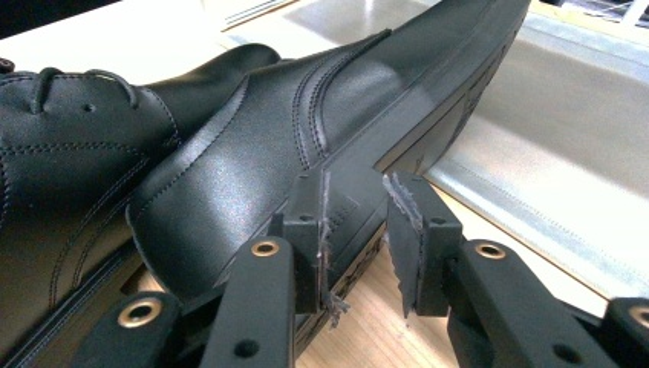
Please tell me the depth of the spot at column 576, row 290 as seen from the camera. Tell me briefly.
Around 18.0 centimetres.

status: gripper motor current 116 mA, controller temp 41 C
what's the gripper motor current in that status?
The gripper motor current is 116 mA.

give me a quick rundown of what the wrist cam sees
Black footwear-like pieces with visible stitching fill the left and centre, with a lace at the far left. Two dark gripper fingers with frayed pads reach in from the bottom. Behind them are a light wood-look surface and a dull grey, metallic-looking panel on the right.

I need to know if the spot at column 553, row 97 is closer than 60 centimetres to the camera. (Y/N)
Y

How far is the spot at column 22, row 328 to the spot at column 429, row 100? Tell me briefly.
About 20.1 centimetres, straight-line.

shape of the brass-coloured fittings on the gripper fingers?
Round, ring-like

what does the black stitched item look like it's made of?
Leather or a leather-like material

Which is nearer to the camera, would you say: the spot at column 429, row 100 or the spot at column 149, row 49? Tell me briefly.
the spot at column 429, row 100

